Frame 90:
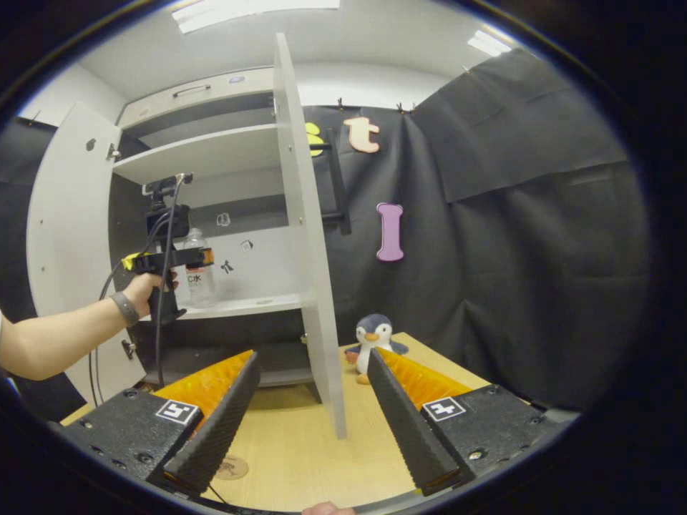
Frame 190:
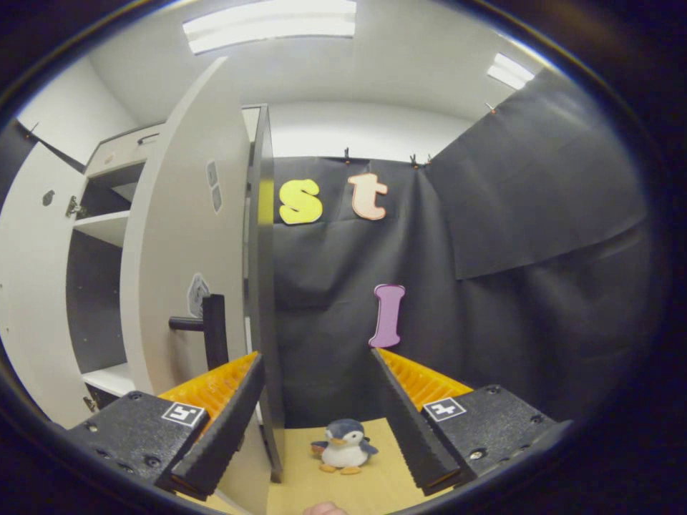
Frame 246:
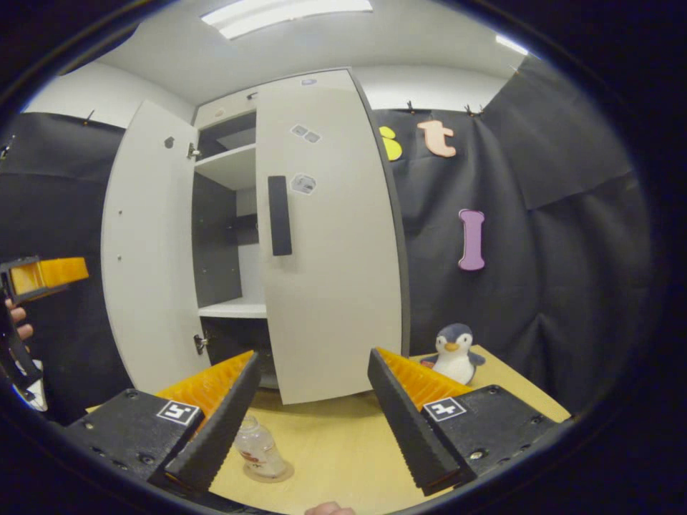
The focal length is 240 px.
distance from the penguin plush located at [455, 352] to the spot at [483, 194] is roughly 802 mm
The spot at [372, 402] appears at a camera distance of 497 mm.
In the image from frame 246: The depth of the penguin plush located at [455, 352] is 509 mm.
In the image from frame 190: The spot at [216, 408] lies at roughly 68 mm from the camera.
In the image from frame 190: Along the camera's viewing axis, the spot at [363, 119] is 1223 mm out.
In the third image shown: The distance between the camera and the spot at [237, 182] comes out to 659 mm.
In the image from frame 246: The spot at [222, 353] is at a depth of 558 mm.
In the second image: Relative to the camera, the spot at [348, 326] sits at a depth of 845 mm.
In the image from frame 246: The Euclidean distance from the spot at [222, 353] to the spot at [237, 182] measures 624 mm.
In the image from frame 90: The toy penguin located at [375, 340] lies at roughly 586 mm from the camera.
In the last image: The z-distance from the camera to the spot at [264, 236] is 396 mm.
